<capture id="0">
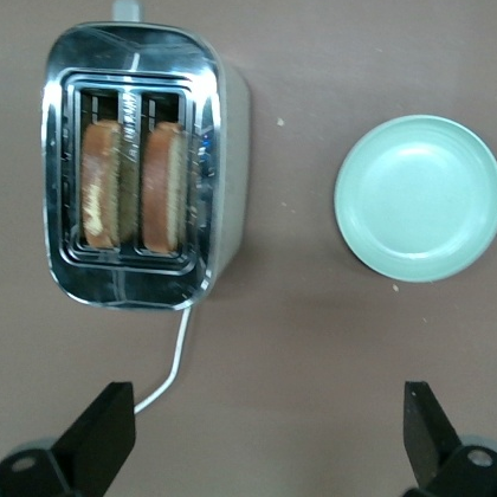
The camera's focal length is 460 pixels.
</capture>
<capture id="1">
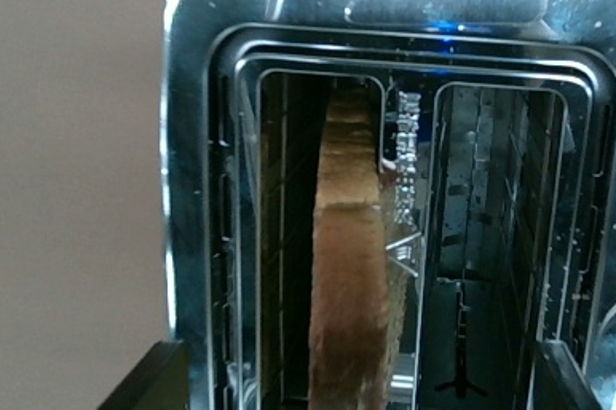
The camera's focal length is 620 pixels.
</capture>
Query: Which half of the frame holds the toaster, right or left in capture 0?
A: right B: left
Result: B
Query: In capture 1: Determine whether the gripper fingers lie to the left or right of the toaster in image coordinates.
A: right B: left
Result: B
